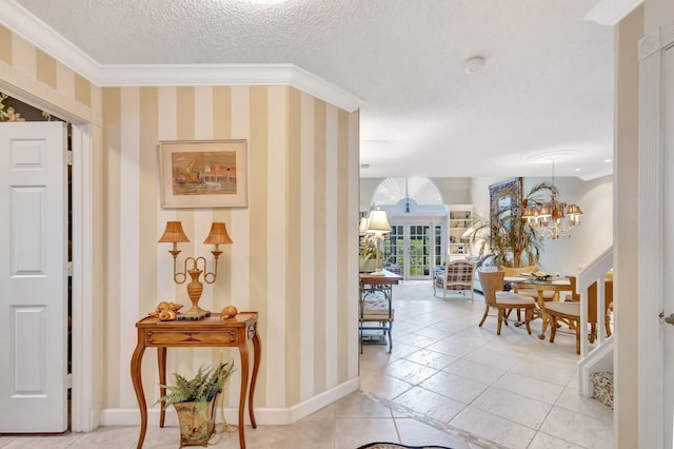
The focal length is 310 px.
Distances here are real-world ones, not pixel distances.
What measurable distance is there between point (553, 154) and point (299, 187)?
13.3ft

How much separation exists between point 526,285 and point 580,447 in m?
2.63

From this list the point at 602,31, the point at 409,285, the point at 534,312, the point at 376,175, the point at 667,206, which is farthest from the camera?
the point at 409,285

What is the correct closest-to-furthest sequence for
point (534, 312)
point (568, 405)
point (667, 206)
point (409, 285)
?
point (667, 206)
point (568, 405)
point (534, 312)
point (409, 285)

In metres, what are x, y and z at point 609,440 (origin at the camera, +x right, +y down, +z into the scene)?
(1.77, 1.40, 2.03)

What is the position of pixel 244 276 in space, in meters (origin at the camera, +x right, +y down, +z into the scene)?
(-0.66, 0.37, 2.22)

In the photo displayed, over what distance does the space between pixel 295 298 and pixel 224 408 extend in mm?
899

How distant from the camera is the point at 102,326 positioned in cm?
221

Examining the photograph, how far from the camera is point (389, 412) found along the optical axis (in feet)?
7.70

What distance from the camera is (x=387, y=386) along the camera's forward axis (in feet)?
9.10

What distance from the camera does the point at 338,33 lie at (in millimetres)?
1811

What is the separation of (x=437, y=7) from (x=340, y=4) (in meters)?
0.50

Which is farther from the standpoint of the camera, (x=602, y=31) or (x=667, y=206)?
(x=602, y=31)

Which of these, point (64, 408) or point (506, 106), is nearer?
point (64, 408)

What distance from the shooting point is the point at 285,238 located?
223 centimetres

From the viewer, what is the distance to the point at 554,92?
256 centimetres

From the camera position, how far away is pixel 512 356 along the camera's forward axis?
3453 millimetres

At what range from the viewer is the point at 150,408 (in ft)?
7.20

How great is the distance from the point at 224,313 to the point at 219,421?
2.74ft

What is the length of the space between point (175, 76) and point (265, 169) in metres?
0.91

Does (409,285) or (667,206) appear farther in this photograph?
(409,285)

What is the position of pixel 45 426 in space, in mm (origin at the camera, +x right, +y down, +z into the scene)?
(-1926, 1334, 2062)

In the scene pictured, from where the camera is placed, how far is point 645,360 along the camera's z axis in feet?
4.72
